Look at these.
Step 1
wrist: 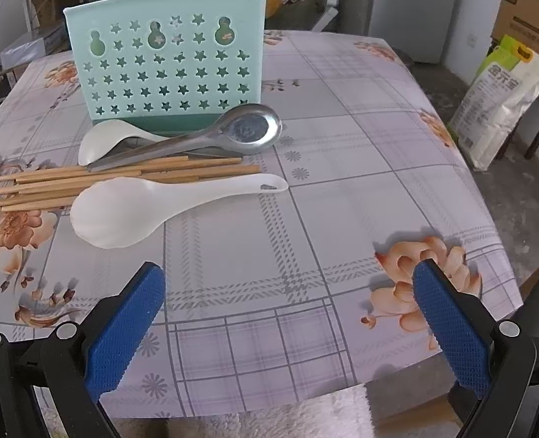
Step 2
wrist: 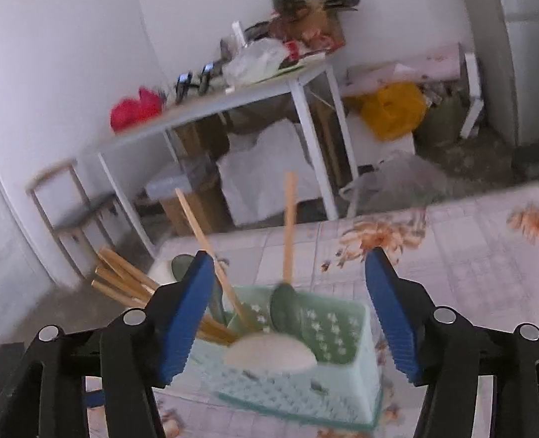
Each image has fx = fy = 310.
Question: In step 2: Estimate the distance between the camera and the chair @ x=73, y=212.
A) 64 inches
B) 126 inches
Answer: A

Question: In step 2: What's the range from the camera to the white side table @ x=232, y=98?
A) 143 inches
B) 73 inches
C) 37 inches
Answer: C

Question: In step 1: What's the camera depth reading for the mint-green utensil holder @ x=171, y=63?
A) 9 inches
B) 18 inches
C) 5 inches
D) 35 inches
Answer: A

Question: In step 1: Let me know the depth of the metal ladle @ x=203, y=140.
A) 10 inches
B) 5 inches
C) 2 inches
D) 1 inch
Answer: A

